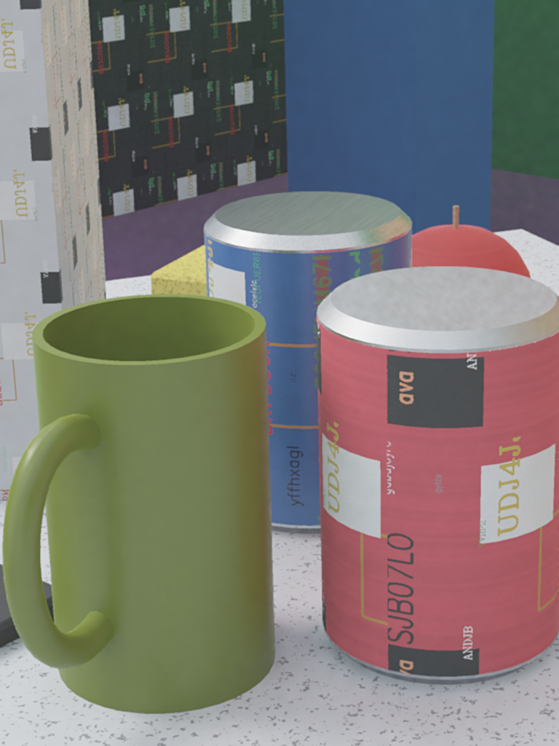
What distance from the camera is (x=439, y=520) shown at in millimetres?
464

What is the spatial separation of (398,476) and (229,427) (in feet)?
0.165

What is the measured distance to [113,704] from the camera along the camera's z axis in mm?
477

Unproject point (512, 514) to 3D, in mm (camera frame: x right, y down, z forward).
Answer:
(66, 40, 468)

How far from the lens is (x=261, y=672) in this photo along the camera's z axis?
0.490m

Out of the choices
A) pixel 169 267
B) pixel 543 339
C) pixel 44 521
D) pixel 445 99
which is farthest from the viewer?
pixel 445 99

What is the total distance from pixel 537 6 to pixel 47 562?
3426 millimetres

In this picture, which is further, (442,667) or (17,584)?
(442,667)

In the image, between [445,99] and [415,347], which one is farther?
[445,99]

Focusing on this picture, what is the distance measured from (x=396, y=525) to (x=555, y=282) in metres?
0.440

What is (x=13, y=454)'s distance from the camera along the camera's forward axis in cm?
61.6

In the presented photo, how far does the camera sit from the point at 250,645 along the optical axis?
1.581 ft

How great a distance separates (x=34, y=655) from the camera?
1.458 feet

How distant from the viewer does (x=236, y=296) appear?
56.5cm

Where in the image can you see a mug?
[147, 503]

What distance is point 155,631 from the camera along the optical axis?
46.5cm

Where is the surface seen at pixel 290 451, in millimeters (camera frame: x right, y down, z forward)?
(4, 27, 574)

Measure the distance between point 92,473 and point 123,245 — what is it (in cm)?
298.2
